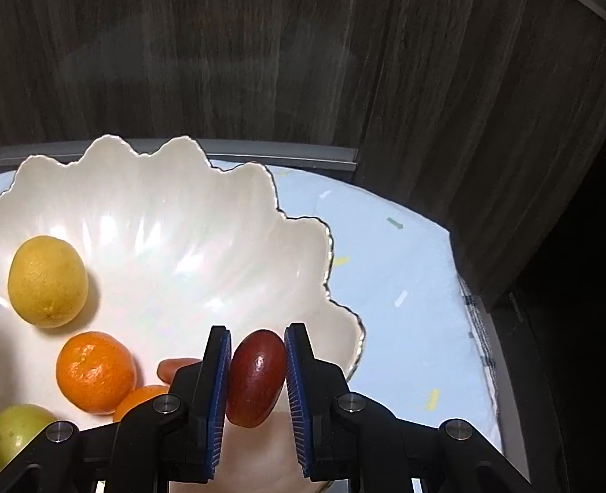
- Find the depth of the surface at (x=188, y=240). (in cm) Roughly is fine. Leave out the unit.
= 23
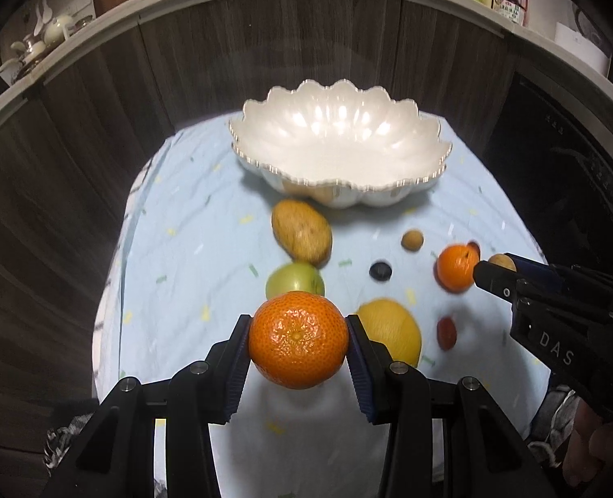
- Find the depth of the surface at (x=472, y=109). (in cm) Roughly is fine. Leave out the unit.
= 57
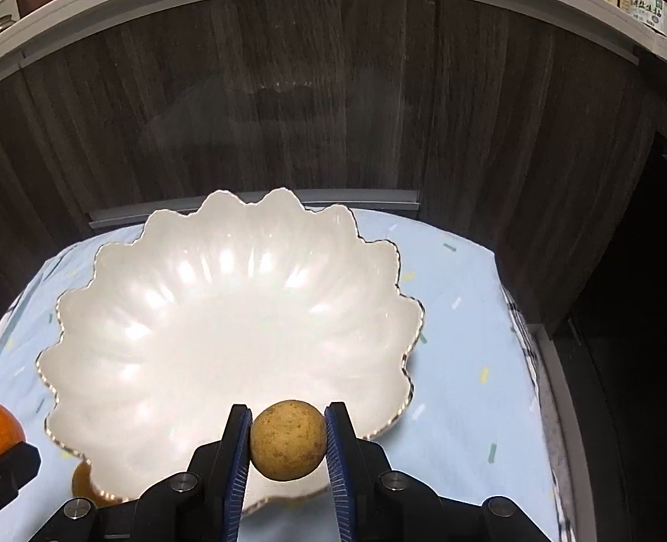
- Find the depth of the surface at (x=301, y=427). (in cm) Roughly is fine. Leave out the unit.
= 10
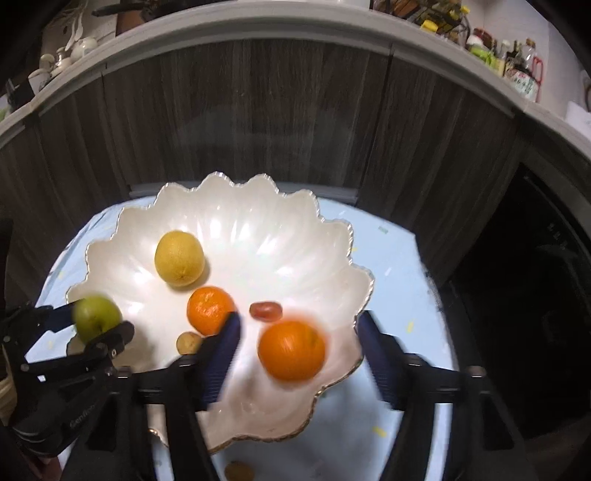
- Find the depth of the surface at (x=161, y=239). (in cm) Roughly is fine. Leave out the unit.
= 20
